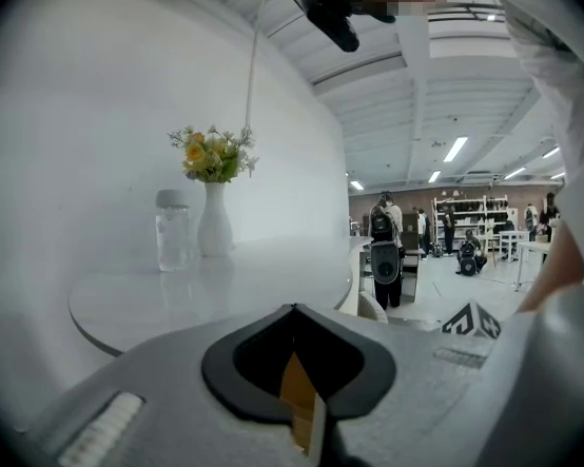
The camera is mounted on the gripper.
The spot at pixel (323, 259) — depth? 37.2 centimeters.
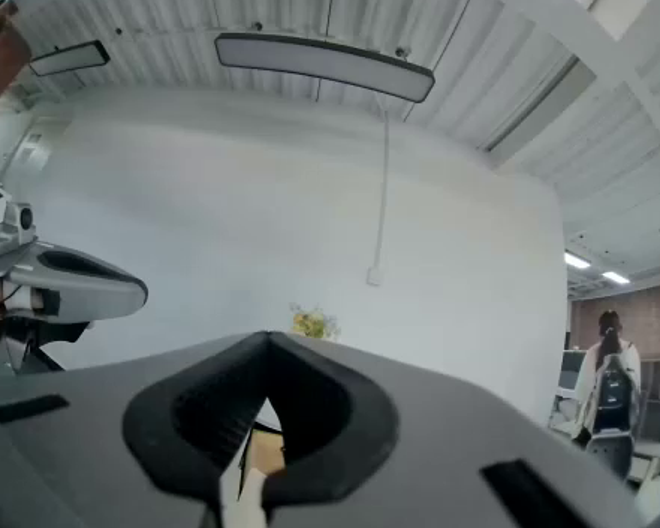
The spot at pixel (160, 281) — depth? 111.4 centimeters.
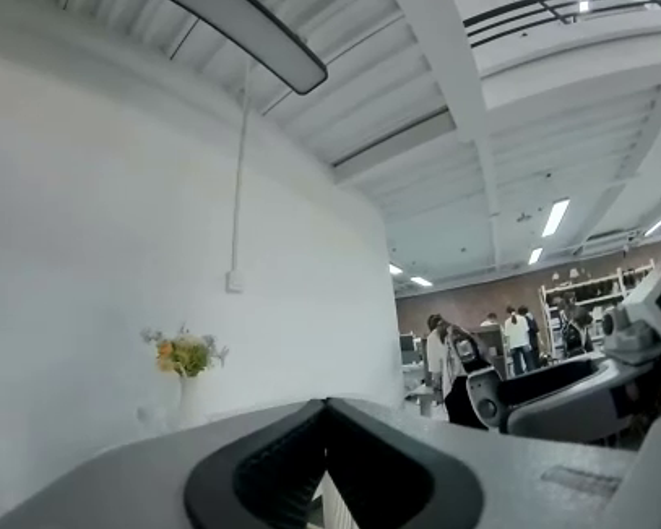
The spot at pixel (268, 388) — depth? 111.9 centimeters.
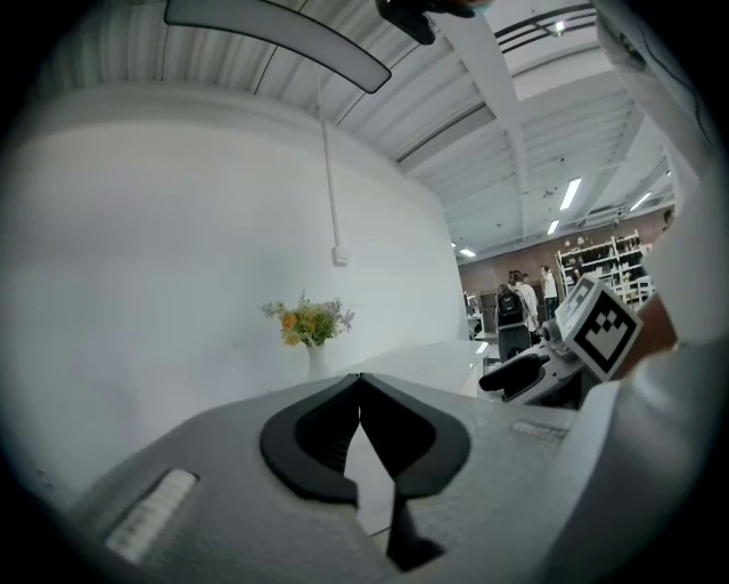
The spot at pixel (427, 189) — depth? 228.8 centimeters.
